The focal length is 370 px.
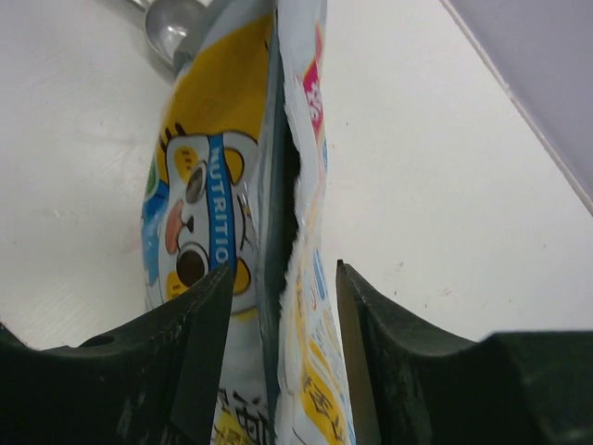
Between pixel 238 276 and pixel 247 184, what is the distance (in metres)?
0.05

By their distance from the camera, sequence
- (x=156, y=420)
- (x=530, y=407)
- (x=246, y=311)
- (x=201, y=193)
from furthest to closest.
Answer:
(x=201, y=193)
(x=246, y=311)
(x=156, y=420)
(x=530, y=407)

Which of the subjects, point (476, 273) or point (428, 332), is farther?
point (476, 273)

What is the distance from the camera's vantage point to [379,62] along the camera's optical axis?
1.672ft

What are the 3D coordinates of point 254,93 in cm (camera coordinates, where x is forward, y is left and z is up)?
(18.0, 2.2, 6.5)

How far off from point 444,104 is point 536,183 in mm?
208

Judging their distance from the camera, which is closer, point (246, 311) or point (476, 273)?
point (246, 311)

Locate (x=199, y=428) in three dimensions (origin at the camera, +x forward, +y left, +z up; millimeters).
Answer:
(101, 28, -57)

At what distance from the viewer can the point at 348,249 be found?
0.46 meters

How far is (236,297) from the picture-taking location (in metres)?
0.19

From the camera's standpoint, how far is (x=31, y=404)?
43mm

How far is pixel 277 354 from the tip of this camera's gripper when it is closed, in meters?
0.05

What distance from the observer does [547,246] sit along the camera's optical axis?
22.65 inches

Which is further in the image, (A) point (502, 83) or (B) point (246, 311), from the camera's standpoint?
(A) point (502, 83)

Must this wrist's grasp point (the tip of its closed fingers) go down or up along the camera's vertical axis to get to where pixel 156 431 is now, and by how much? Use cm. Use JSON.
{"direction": "down", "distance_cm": 2.2}

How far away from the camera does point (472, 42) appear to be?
22.71 inches

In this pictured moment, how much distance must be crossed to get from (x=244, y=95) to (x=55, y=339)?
318 millimetres

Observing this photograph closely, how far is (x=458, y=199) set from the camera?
526 mm

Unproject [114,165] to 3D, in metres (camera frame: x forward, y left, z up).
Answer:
(0.382, 0.195, 0.062)

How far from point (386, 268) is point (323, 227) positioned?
4.02 inches

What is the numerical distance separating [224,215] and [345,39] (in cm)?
40.0

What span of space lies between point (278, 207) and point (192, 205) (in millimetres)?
74

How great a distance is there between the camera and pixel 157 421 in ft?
0.24

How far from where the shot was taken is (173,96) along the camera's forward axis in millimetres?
212

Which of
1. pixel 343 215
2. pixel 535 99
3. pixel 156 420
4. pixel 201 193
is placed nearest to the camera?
pixel 156 420

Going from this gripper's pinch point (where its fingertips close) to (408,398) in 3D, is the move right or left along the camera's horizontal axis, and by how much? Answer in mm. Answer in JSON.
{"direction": "right", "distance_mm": 23}

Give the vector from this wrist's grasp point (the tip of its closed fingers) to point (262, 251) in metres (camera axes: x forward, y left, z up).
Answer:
(0.018, 0.011, 0.007)
